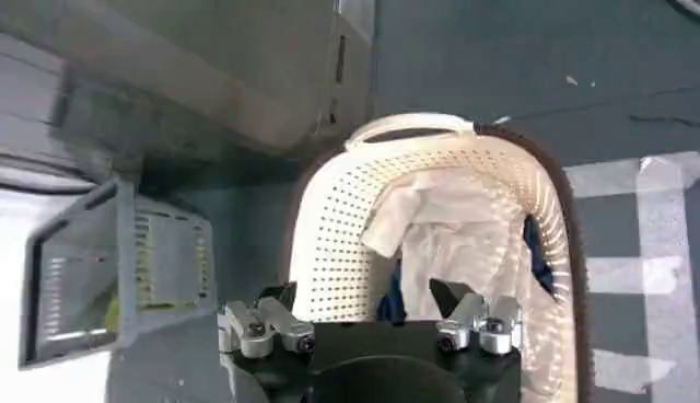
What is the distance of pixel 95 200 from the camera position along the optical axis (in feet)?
1.82

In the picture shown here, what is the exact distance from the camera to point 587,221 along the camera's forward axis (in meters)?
0.41

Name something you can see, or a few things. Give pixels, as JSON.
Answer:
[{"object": "pale cloth", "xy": [450, 237]}, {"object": "basket", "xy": [339, 220]}]

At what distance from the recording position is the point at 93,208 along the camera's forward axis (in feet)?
1.87
